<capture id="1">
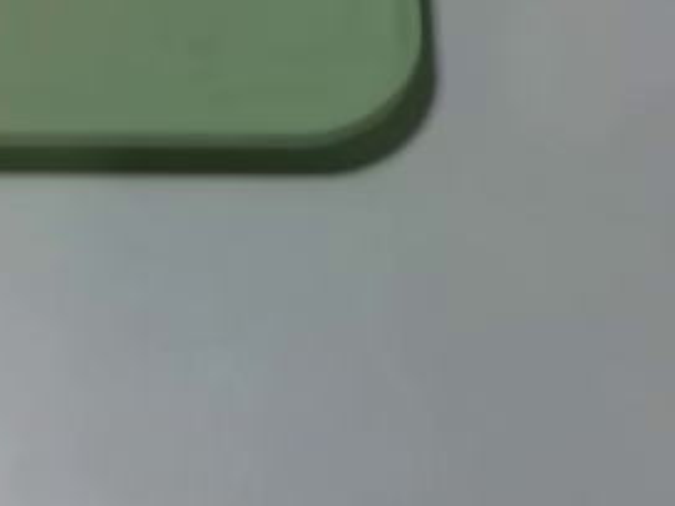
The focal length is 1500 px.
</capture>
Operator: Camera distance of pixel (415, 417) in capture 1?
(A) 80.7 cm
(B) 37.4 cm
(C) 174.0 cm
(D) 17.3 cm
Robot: (B)
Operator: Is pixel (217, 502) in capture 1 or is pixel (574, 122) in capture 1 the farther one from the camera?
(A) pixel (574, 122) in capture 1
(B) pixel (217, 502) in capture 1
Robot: (A)
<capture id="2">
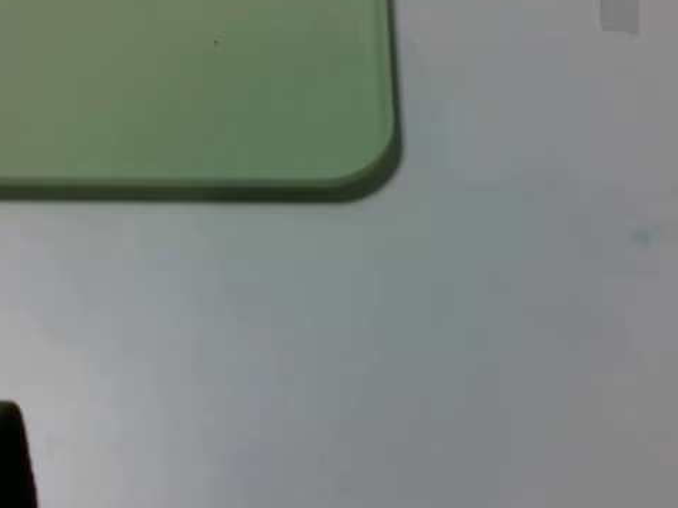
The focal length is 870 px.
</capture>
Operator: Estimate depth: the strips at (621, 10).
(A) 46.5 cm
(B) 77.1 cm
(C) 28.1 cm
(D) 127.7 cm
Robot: (A)
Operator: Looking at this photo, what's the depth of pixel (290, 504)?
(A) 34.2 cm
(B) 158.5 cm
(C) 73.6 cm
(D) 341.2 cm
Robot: (A)
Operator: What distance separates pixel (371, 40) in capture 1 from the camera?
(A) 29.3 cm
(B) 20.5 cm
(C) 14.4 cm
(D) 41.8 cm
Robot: (D)
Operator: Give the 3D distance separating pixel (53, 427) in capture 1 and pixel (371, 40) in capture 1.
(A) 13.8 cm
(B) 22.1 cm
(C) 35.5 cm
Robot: (A)
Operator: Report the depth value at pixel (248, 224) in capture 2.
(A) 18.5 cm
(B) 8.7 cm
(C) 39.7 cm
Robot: (C)
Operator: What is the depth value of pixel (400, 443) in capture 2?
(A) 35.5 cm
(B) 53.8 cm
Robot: (A)
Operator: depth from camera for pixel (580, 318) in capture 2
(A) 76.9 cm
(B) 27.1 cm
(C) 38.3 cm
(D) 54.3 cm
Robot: (C)
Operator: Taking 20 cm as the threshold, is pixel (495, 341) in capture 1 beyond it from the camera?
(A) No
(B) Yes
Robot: (B)
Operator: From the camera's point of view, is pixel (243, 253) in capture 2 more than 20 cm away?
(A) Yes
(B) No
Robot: (A)
